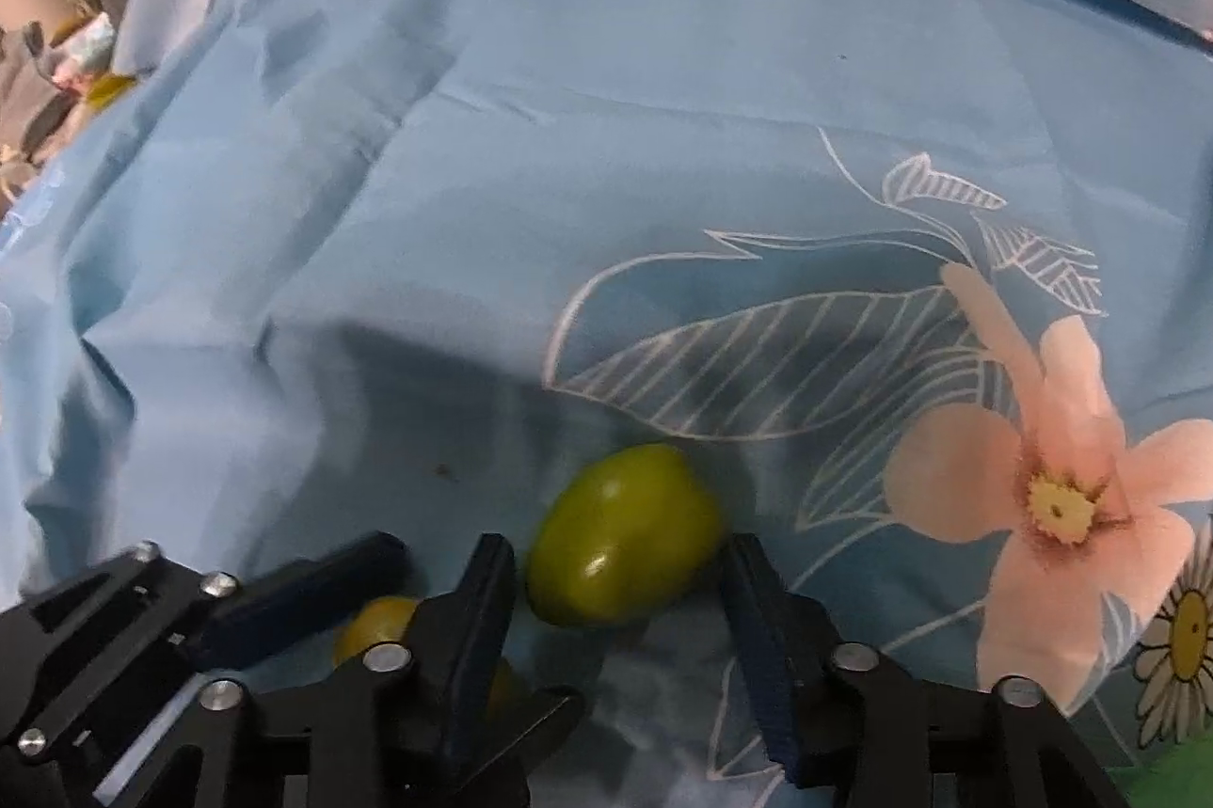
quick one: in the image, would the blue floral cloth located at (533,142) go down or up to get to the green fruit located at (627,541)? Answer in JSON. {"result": "down"}
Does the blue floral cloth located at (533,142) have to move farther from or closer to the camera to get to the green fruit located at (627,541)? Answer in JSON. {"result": "closer"}
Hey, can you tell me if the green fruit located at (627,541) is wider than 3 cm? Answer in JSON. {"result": true}
